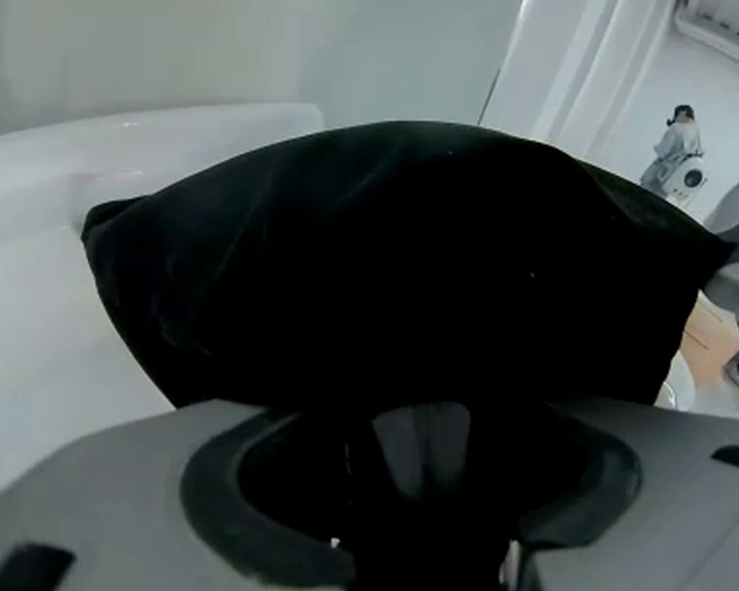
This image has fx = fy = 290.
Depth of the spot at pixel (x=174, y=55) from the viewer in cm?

26.7 cm

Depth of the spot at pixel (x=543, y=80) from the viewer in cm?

69.6 cm

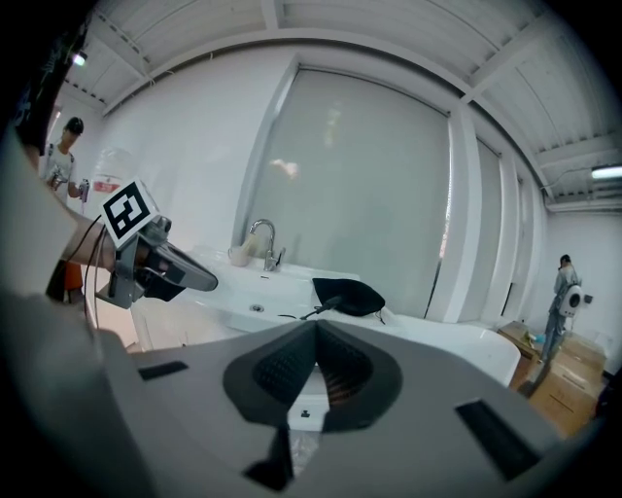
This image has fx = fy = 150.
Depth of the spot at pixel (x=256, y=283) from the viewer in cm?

69.0 cm

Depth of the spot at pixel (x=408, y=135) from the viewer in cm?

91.4 cm

